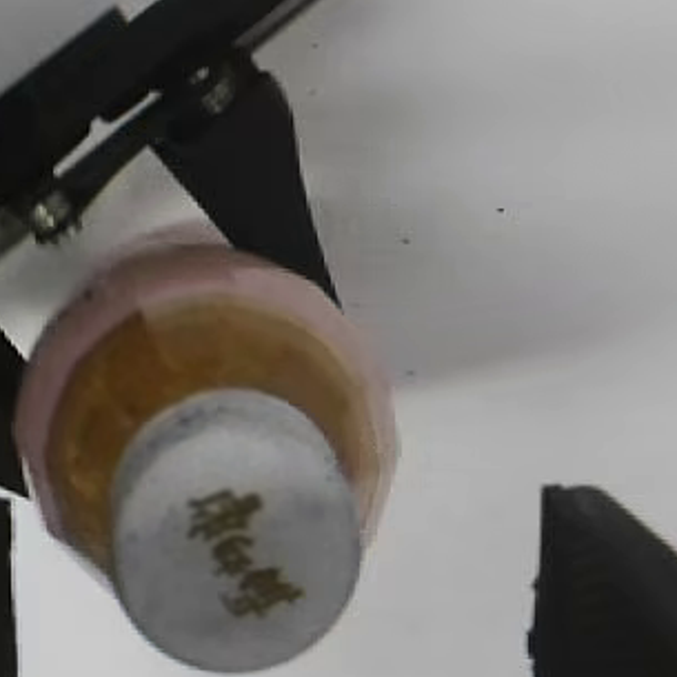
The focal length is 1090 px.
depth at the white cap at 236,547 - 11.2 centimeters.
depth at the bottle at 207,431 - 11.2 centimeters.
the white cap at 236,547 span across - 2.6 centimeters.
